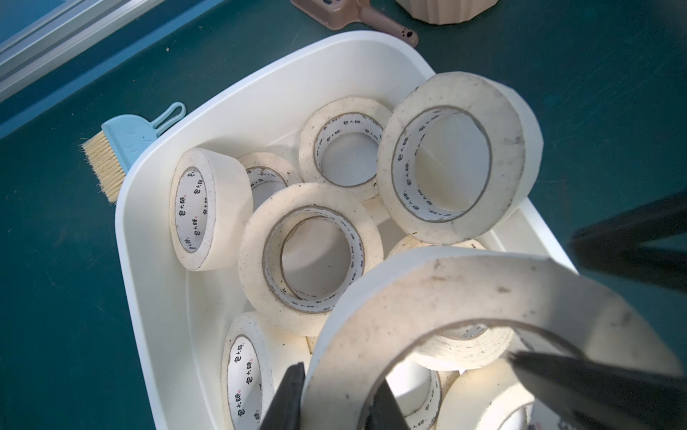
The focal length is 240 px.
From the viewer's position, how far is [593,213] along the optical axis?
0.822 feet

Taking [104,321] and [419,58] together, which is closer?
[419,58]

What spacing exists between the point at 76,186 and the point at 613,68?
2.344 ft

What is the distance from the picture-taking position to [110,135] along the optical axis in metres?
0.348

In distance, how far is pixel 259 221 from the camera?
186 millimetres

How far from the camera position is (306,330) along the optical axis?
189mm

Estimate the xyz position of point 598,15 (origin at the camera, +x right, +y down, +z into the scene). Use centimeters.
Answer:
(29.9, -22.6, 27.8)

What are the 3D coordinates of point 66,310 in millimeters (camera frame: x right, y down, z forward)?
(-376, 110, 328)

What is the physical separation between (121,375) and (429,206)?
0.411 m

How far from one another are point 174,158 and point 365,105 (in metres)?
0.211

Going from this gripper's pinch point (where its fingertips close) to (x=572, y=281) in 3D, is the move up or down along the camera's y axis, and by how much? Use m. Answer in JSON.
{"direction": "up", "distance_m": 0.037}

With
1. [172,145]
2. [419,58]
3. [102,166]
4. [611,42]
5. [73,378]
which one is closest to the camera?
[419,58]

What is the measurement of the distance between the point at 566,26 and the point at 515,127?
0.266 metres

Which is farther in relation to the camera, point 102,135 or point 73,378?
point 102,135

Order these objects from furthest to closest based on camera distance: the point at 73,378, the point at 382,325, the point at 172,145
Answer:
the point at 73,378 > the point at 172,145 > the point at 382,325

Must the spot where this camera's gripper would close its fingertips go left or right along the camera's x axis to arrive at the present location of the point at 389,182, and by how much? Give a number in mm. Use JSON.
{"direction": "right", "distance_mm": 45}

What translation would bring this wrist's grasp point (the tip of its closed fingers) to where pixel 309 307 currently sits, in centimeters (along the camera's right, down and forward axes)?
(-2.6, 1.5, 10.7)

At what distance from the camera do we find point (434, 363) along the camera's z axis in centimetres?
18.7

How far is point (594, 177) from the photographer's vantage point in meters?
0.255

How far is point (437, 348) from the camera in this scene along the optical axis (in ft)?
0.603

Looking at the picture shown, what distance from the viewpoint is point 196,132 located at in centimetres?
24.8

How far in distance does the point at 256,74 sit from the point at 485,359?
30.4cm

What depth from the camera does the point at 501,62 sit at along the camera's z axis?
0.288 m

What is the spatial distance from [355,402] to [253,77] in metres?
0.260

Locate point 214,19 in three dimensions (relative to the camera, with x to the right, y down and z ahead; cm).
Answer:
(-19.2, -29.2, 36.7)

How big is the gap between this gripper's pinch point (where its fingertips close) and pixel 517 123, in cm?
15.8

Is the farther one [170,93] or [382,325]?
[170,93]
